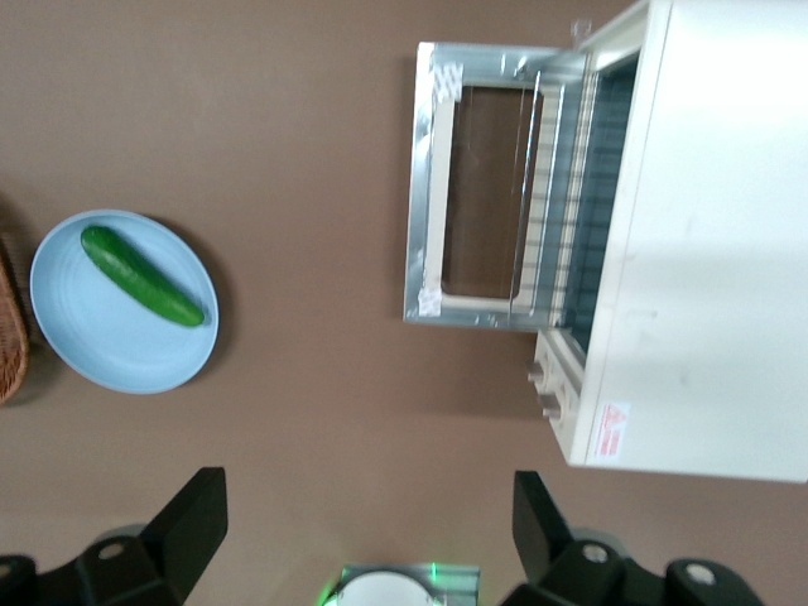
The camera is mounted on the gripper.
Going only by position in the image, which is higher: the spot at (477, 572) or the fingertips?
The fingertips
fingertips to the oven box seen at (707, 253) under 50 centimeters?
Yes
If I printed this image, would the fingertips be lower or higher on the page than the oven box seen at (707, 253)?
Lower
